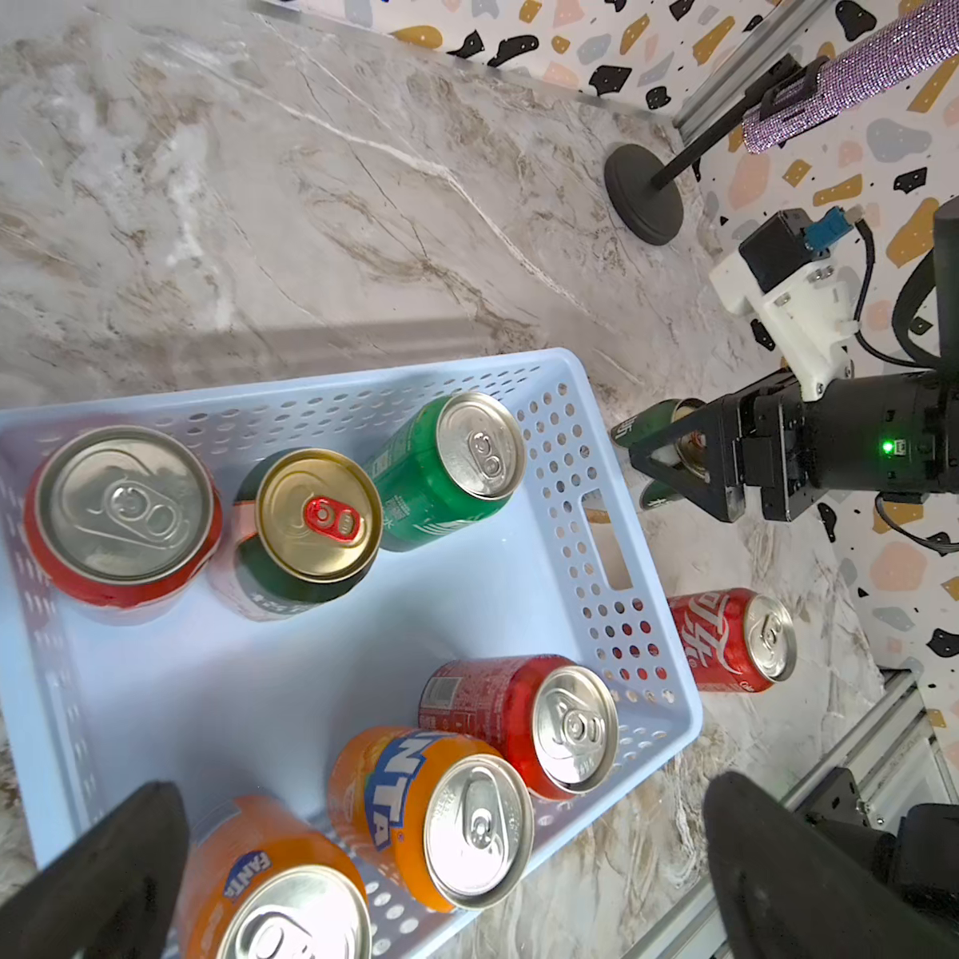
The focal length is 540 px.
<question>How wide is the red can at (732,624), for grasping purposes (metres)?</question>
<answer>0.073 metres</answer>
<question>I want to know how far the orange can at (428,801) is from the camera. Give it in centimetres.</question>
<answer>21.6 centimetres</answer>
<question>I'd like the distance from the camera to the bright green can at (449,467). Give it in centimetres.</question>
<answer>25.9 centimetres</answer>
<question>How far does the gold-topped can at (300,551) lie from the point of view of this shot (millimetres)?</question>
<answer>215 millimetres</answer>
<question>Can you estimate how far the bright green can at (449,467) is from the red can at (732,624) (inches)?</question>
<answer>8.8 inches</answer>
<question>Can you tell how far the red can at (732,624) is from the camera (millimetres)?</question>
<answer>348 millimetres</answer>
